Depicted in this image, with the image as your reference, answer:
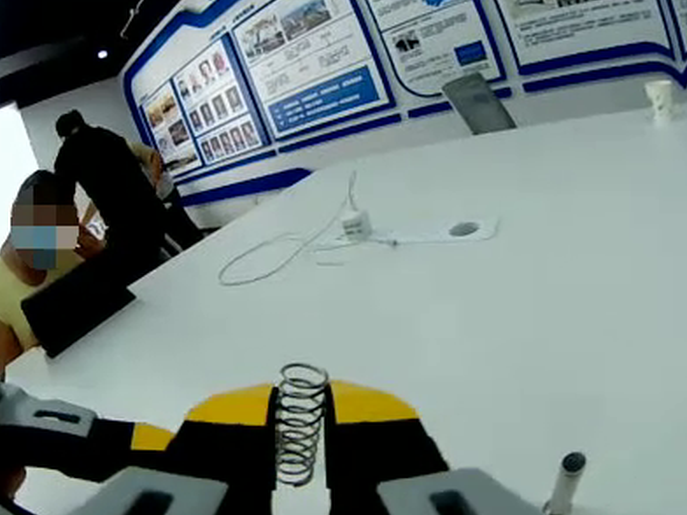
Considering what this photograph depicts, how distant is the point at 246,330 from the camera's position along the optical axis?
431mm

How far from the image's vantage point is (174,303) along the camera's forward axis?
57.7 centimetres

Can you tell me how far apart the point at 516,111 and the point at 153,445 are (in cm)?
219.4

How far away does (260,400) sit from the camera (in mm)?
92

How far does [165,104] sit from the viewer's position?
11.643ft

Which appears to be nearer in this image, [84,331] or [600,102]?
[84,331]

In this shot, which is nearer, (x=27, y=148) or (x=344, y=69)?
(x=344, y=69)

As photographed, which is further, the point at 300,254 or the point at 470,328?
the point at 300,254

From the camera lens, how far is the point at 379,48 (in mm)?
2045

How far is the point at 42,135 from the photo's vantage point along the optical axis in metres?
3.177

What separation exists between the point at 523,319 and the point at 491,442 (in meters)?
0.123

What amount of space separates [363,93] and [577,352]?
2.379 meters

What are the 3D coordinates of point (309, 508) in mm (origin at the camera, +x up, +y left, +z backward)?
(-160, 16, -193)

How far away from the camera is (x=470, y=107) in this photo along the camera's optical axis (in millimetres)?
1191

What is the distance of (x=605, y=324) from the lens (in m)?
0.235

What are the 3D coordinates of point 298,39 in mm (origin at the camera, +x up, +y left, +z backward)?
(1558, 293, -2295)

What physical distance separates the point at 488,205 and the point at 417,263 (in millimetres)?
166

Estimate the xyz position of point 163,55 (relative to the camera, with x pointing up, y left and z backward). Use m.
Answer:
(2.116, 1.877, -3.121)

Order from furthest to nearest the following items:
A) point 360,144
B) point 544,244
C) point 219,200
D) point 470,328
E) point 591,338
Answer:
point 219,200 > point 360,144 > point 544,244 > point 470,328 > point 591,338

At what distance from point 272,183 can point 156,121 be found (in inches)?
76.21

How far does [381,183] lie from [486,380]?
0.655m

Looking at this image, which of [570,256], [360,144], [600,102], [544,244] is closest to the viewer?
[570,256]

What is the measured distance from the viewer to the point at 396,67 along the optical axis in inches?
81.40
